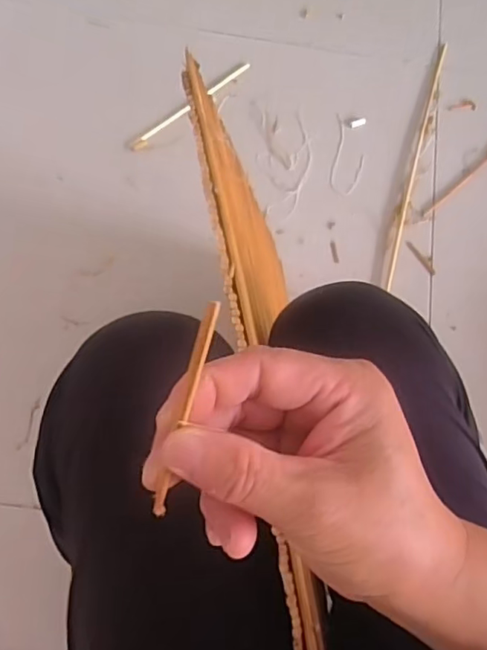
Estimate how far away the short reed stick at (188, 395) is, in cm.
18.0
